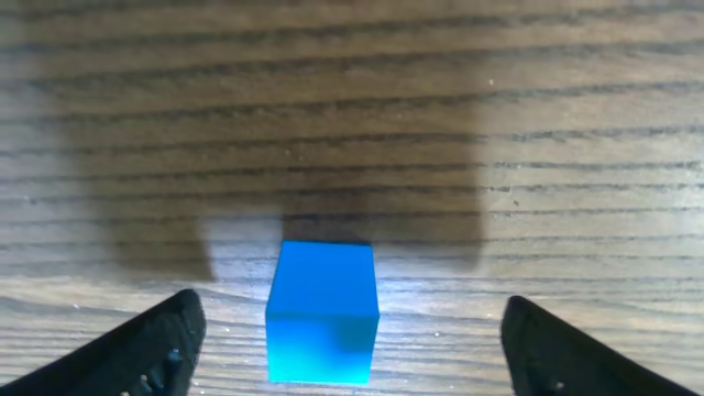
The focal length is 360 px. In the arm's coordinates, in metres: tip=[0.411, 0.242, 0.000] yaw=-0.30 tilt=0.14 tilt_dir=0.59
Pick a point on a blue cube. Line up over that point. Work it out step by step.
Blue cube: at (325, 314)
Going straight down, the gripper lands at: (354, 308)
Error right in the picture ≈ -0.007 m
Error up in the picture ≈ 0.010 m
Picture right, in the arm's axes = (cos(yaw), sin(yaw)) = (cos(-0.30), sin(-0.30)) = (0.955, -0.296)
Picture up, in the arm's axes = (-sin(yaw), cos(yaw)) = (0.296, 0.955)
Move = error right × picture right + error up × picture up = -0.007 × (0.955, -0.296) + 0.010 × (0.296, 0.955) = (-0.004, 0.012) m
Target = tip + move = (0.411, 0.242) + (-0.004, 0.012) = (0.407, 0.254) m
Distance to move = √((-0.004)² + 0.012²) = 0.013 m
Lined up already (within 0.02 m)? 0.013 < 0.02, so yes
